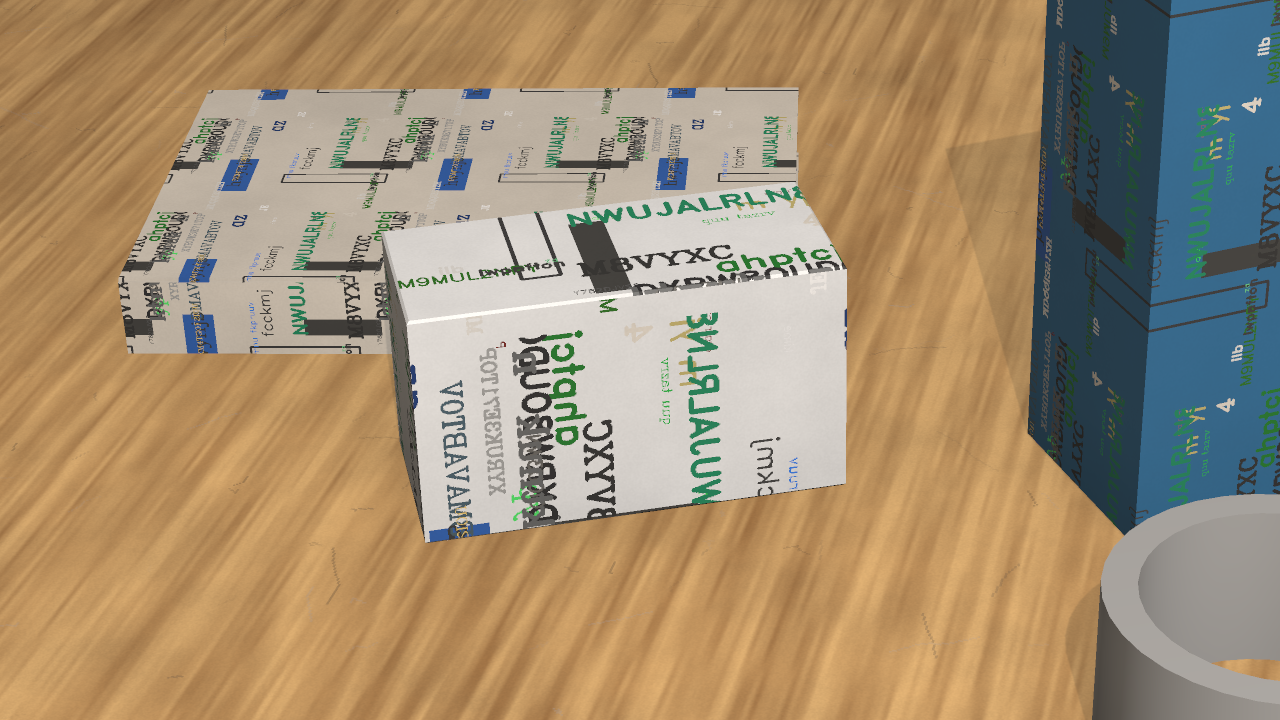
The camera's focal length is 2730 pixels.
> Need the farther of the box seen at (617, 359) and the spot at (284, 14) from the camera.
The spot at (284, 14)
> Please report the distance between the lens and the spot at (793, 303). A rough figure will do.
Approx. 0.80 metres
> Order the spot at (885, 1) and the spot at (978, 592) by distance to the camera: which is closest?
The spot at (978, 592)
